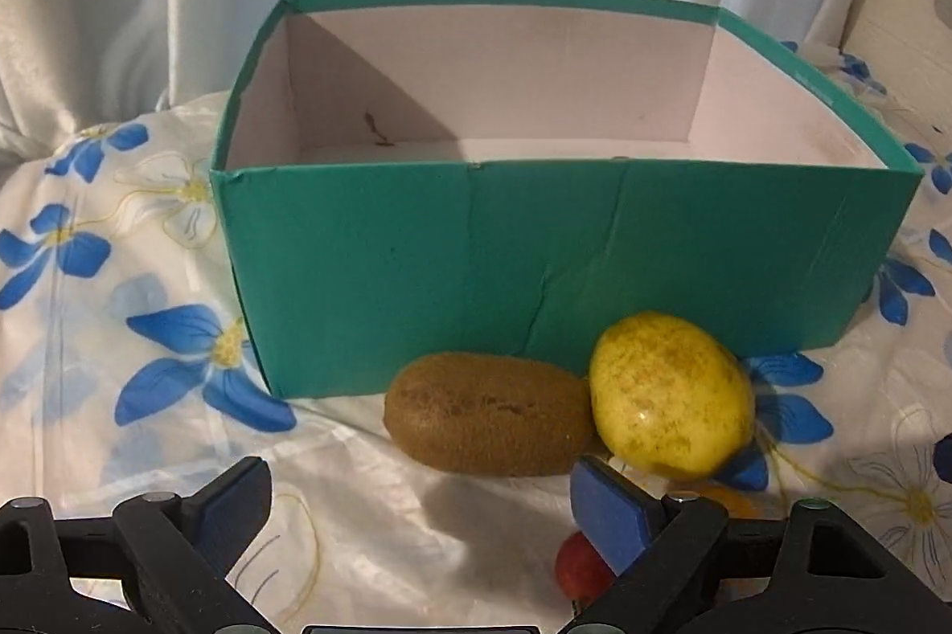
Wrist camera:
Operator: Measuring in pixels up from the bottom edge of the photo, is the kiwi at a greater height than the tomato near (584, 578)?
Robot: Yes.
Operator: Discarding the one that sits higher in the picture, which of the kiwi or the tomato near (584, 578) is kept?
Robot: The tomato.
